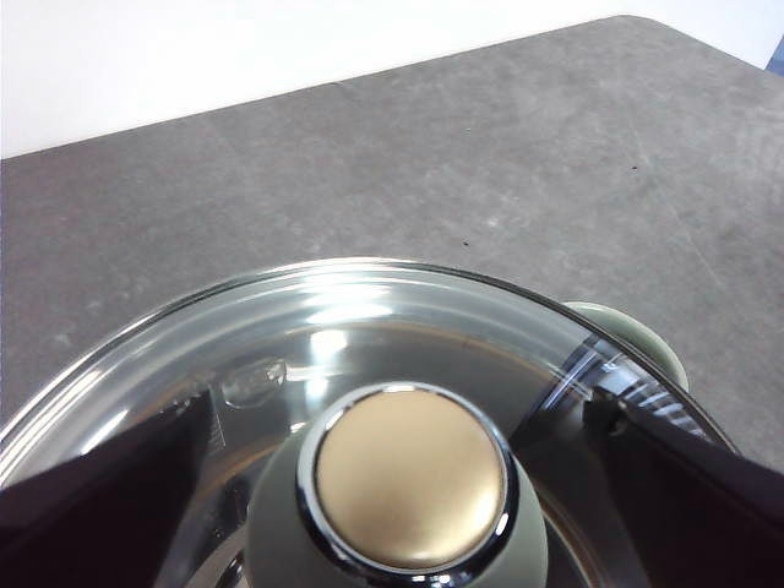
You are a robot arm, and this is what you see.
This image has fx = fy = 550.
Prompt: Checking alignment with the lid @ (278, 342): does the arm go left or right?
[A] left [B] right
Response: A

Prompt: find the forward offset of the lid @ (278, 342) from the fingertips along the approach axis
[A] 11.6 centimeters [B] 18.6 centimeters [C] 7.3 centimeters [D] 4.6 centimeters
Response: C

